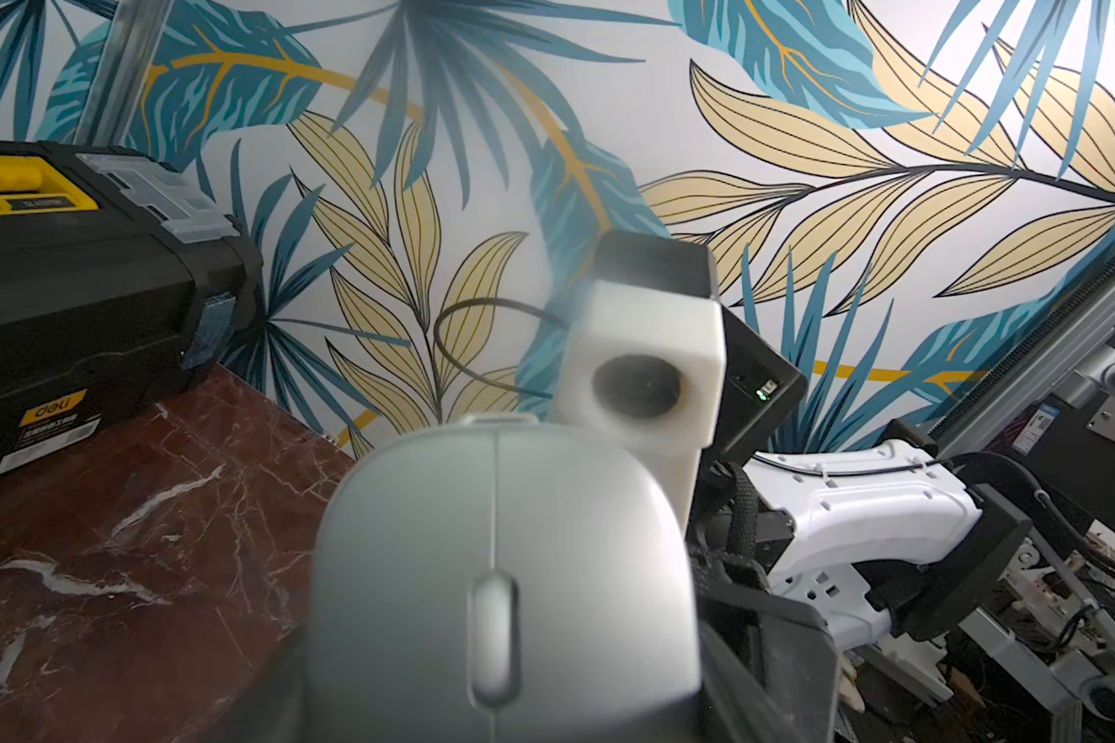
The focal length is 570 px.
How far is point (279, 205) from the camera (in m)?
0.703
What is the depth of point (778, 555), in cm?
28.7
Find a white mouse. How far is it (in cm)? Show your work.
Position in the image: (508, 659)
Opposite edges: (310, 625), (696, 625)
Size in the image = 696 - 310 = 386 px
Physical size ~ 5.4 cm
Distance from the camera = focal length * physical size / size in the image = 570 * 5.4 / 386 = 8.0 cm
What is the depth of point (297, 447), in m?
0.674
